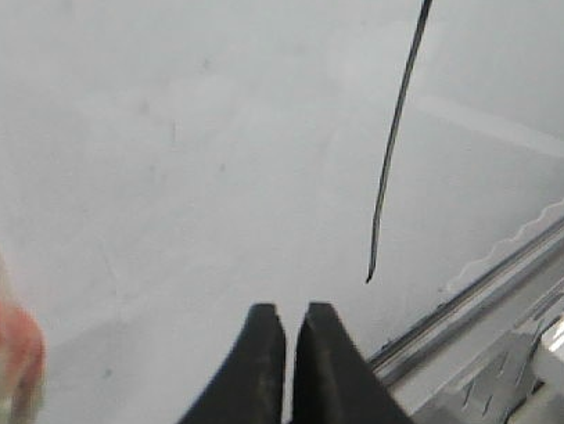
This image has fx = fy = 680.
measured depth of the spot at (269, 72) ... 14.3 cm
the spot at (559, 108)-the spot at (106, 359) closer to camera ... the spot at (106, 359)
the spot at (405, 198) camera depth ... 21.5 cm
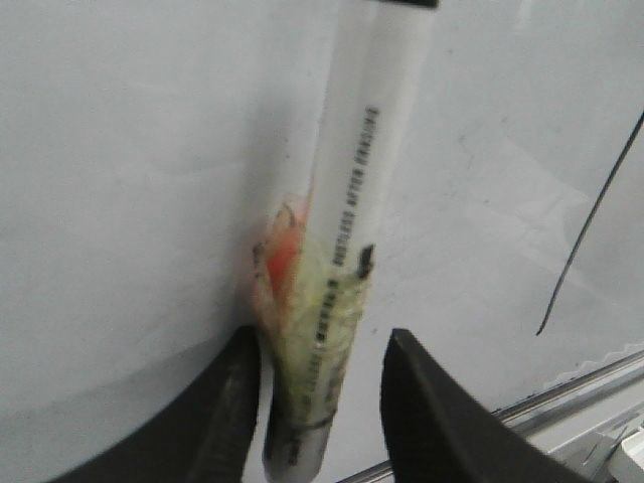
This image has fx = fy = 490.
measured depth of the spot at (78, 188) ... 8.7 cm
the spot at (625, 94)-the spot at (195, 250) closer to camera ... the spot at (195, 250)
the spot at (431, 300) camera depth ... 15.9 cm
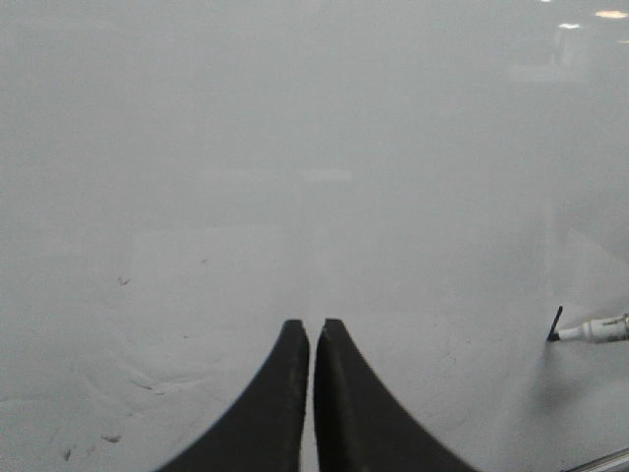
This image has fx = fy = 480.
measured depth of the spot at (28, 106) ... 16.2 cm
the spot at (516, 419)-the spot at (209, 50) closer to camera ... the spot at (209, 50)
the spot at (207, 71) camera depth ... 18.1 cm
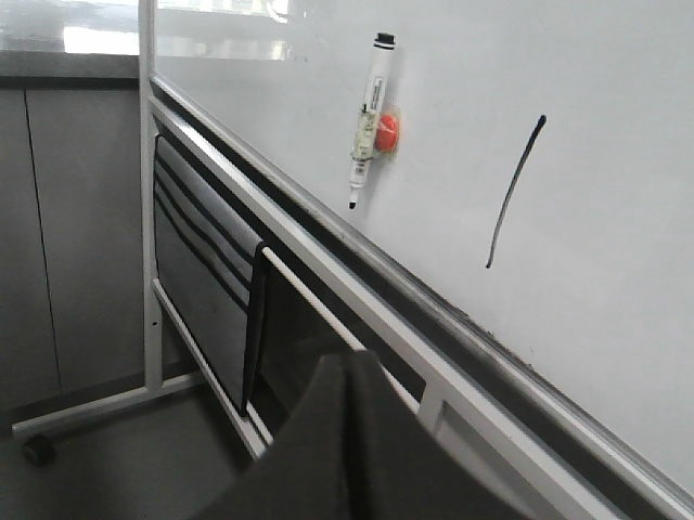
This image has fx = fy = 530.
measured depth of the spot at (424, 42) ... 36.9 cm
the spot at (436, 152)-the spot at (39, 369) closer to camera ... the spot at (436, 152)
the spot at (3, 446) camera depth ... 118.2 cm
